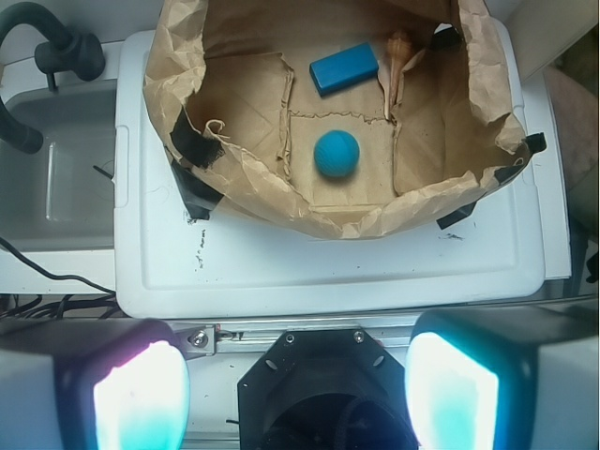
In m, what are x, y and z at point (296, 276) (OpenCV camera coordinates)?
(0.011, 0.044, 0.290)

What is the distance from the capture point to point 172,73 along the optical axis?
0.20m

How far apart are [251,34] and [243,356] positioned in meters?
0.31

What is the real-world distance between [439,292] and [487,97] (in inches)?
6.93

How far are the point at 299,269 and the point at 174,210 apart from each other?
133 mm

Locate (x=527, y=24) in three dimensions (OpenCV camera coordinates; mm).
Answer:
(243, -205, 274)

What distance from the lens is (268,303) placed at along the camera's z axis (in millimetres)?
289

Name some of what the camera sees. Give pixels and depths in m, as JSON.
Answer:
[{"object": "sink", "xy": [56, 159], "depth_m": 0.365}]

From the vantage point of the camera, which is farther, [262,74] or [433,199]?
[262,74]

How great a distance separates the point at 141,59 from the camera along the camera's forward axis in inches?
12.42

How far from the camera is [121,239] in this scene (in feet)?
0.98

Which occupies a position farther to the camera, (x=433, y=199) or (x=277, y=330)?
(x=277, y=330)

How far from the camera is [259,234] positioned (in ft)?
0.96

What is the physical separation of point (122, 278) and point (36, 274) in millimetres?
126

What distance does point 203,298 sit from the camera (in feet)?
0.96

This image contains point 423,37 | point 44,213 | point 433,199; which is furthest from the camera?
point 44,213

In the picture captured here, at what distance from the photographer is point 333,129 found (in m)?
0.30

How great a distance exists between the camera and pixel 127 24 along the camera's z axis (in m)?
0.32
